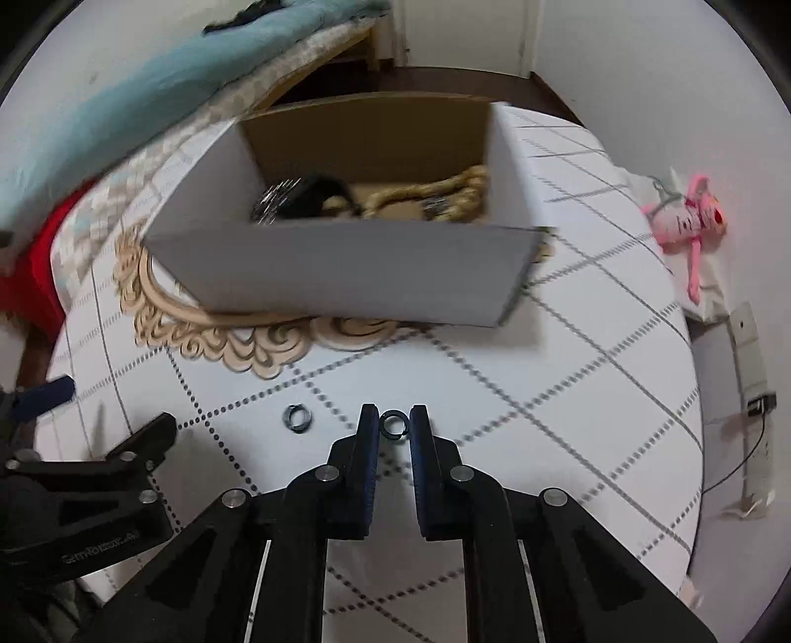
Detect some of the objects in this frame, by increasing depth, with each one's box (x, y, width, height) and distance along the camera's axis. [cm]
white cardboard box: [144, 93, 400, 233], 10.2 cm
beige braided rope: [362, 165, 126, 56], 17.1 cm

